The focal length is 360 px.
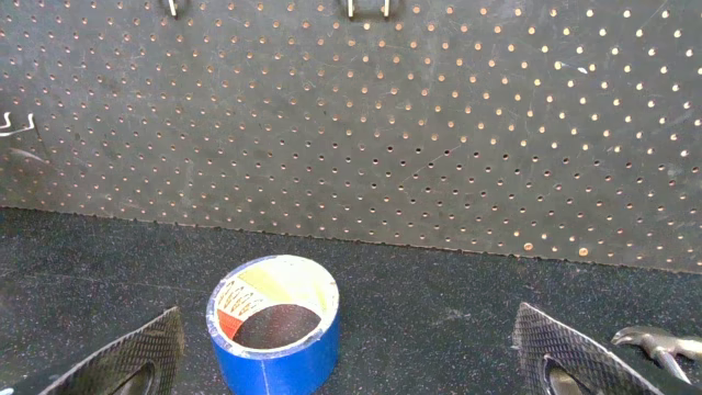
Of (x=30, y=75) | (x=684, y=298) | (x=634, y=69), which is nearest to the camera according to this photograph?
(x=634, y=69)

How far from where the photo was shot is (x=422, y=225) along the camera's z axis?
0.360 metres

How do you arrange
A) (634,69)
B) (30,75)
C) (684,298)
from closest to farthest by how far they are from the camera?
(634,69) < (684,298) < (30,75)

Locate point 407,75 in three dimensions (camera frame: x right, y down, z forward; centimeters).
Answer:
(4.9, -10.6, 30.3)

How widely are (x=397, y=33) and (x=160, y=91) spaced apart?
0.228m

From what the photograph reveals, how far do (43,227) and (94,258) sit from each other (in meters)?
0.103

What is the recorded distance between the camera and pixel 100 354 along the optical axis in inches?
2.71

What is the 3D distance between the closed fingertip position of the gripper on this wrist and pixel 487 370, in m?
0.201

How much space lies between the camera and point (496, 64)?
29.0cm

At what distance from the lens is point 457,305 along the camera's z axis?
0.304 meters

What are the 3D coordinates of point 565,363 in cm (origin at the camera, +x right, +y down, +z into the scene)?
(4.7, 3.5, 7.7)

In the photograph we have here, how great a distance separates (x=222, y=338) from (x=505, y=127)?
0.274 metres

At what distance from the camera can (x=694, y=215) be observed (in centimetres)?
31.8

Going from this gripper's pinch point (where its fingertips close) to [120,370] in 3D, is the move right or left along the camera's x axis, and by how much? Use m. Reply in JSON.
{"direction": "left", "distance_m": 0.046}

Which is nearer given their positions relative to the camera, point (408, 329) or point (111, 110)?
point (408, 329)

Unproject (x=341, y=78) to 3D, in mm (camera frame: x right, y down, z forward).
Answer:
(-6, -107, 312)

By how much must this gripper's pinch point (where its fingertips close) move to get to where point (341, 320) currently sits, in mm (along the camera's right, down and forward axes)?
(-6, 66, 190)

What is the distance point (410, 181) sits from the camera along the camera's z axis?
1.123 feet

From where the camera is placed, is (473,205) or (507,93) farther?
(473,205)

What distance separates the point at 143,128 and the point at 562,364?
1.299 feet

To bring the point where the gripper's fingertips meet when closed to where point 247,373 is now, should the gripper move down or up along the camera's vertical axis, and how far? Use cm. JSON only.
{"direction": "down", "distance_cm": 7.3}

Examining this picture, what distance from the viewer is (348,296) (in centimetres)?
31.2

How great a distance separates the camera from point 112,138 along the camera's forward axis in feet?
1.218

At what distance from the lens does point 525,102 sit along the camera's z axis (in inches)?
11.76

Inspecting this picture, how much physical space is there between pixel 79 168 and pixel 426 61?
0.383 metres

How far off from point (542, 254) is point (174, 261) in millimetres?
361
